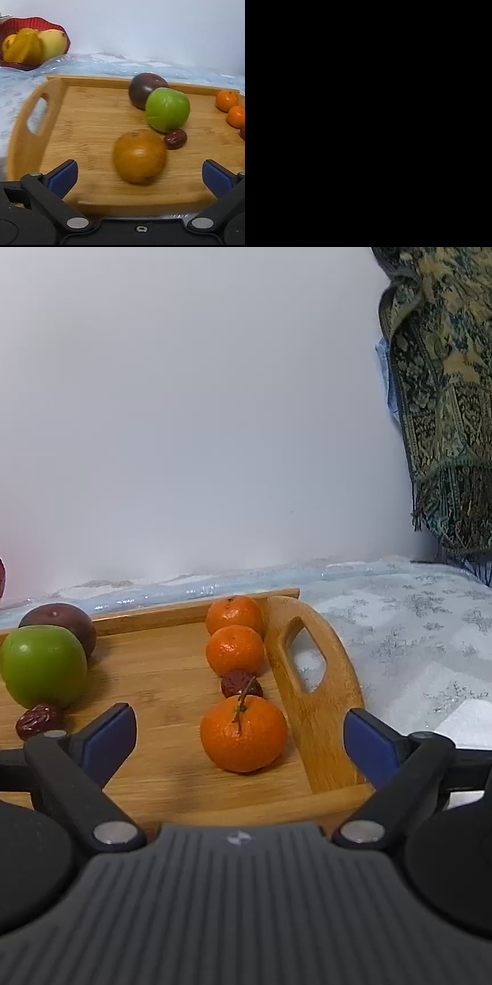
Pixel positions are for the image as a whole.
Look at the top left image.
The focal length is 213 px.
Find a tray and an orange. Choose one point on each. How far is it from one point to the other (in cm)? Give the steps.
Tray: at (36, 146), depth ≈ 21.0 cm
Orange: at (139, 157), depth ≈ 17.9 cm
Gap across the image ≈ 11.2 cm
Depth gap = 21.0 − 17.9 = 3.1 cm
Straight-line distance = √(gap across the image² + depth gap²) = √(11.2² + 3.1²) = 11.6 cm
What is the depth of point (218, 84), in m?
0.532
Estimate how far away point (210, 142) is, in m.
0.276
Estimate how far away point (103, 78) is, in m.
0.368
